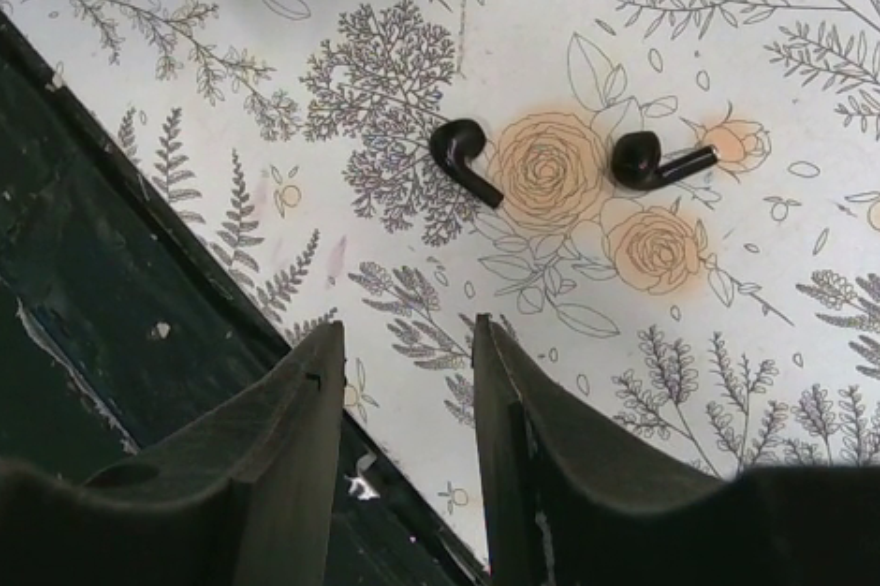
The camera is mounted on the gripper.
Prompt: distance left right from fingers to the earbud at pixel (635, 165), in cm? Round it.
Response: right: 7 cm

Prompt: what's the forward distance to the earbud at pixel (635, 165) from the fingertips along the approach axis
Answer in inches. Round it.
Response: 3 in

